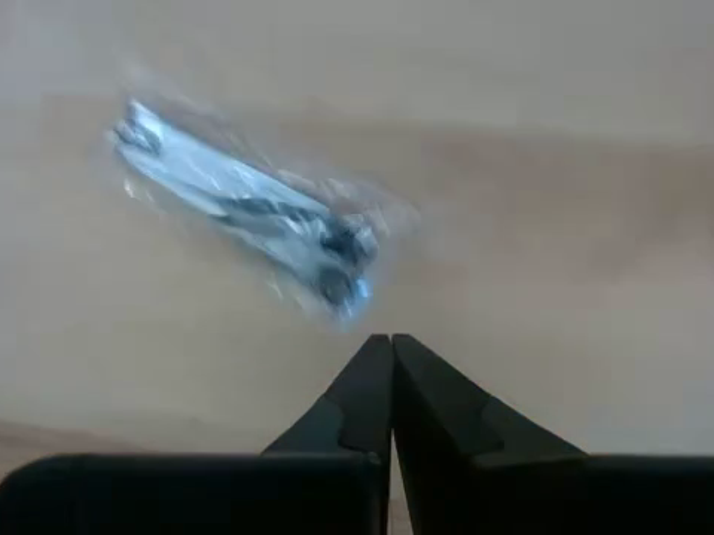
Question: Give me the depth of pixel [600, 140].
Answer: That's 5.0 inches.

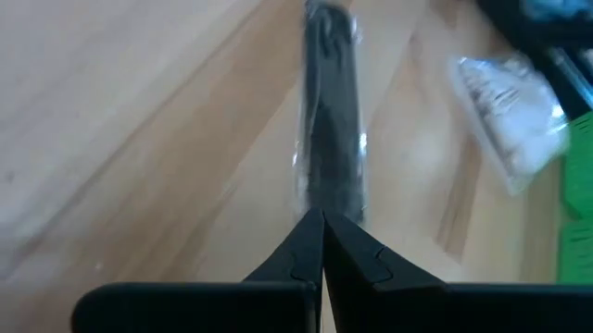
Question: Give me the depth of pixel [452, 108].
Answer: That's 7.9 inches.

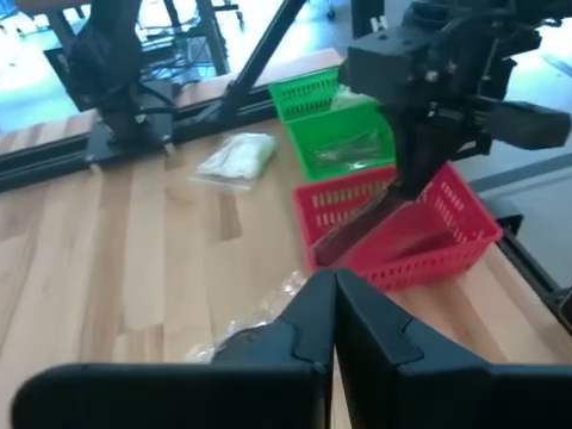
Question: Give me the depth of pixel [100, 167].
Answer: That's 22.0 inches.

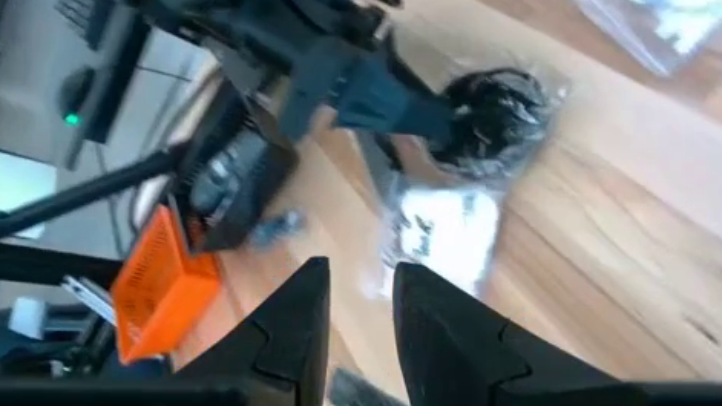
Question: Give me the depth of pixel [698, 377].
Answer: That's 9.6 inches.

